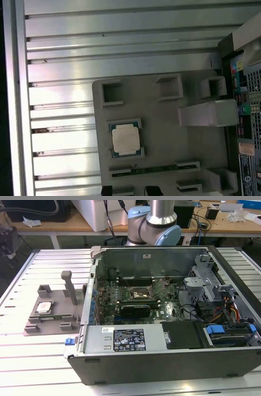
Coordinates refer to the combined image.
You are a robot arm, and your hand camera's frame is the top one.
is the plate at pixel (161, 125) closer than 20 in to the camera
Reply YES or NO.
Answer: YES.
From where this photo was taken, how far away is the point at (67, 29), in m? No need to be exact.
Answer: About 0.38 m.
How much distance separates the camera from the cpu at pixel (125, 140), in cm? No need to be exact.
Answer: About 35 cm.
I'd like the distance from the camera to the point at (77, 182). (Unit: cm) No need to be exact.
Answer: About 36 cm.
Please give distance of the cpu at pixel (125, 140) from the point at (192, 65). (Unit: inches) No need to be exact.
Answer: About 7 in.
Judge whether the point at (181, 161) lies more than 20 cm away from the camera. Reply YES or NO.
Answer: YES.
